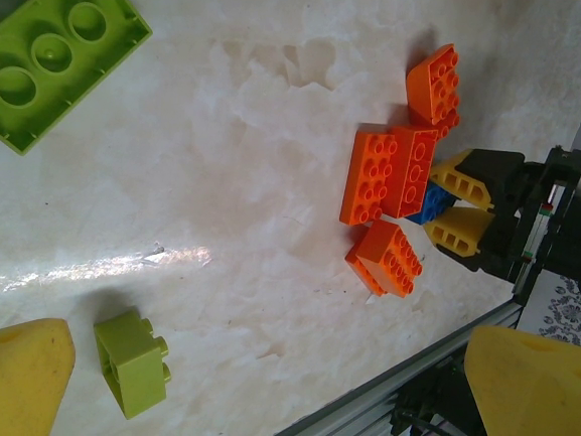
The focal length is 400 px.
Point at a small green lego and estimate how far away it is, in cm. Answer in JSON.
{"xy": [133, 364], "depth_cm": 16.5}
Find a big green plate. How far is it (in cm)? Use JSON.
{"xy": [47, 48], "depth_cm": 13.1}
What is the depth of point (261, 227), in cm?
23.2
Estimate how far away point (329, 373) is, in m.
0.338
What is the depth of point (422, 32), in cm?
27.2
